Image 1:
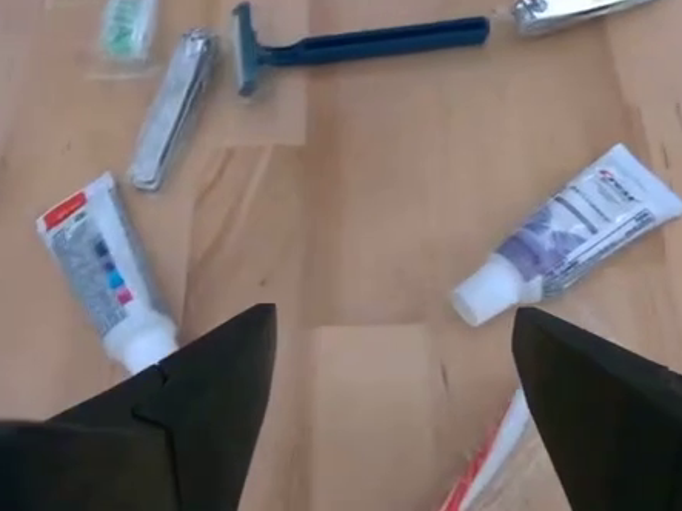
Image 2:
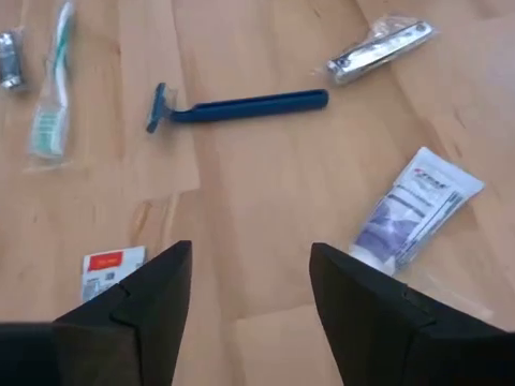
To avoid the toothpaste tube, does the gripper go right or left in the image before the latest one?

left

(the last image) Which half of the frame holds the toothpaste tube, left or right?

right

